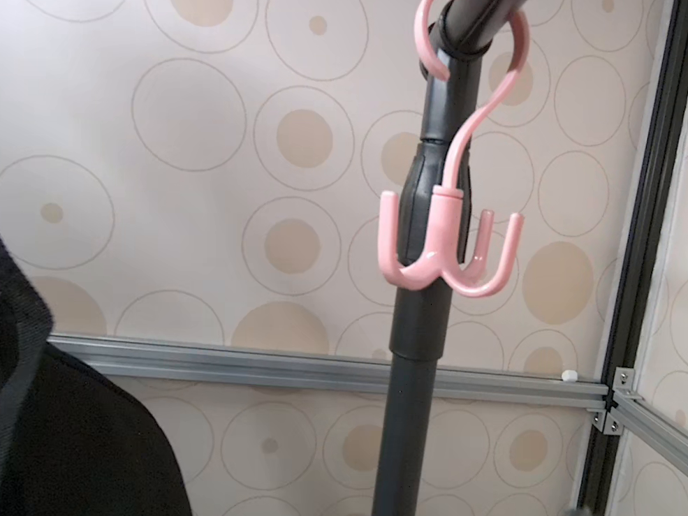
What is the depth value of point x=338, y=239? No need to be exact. 56 cm.
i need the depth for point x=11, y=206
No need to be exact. 55 cm.
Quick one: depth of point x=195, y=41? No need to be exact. 53 cm.
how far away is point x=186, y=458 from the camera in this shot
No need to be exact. 59 cm.
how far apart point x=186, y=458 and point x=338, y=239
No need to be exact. 29 cm.
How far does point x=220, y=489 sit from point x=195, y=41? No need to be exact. 46 cm.
